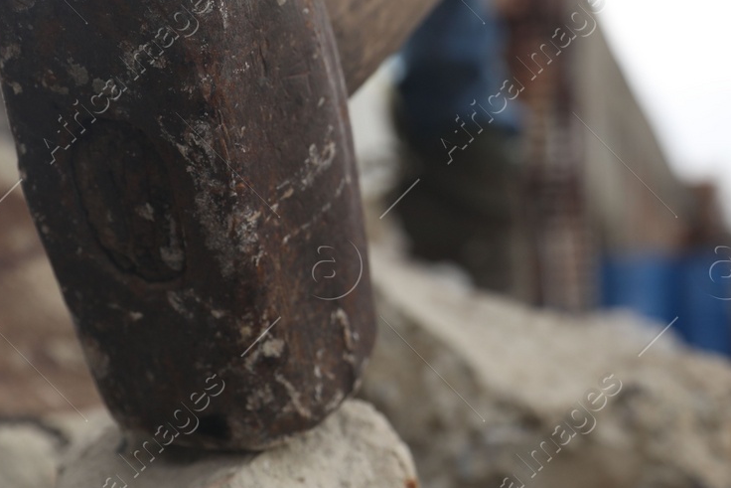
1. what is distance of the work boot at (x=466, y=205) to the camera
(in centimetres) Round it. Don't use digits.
One hundred fifteen centimetres
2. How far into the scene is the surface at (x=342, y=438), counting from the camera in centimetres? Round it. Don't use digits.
Fifty-nine centimetres
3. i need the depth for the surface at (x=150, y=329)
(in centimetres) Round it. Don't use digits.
Fifty-four centimetres
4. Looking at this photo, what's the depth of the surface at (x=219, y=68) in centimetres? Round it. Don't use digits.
Fifty-two centimetres
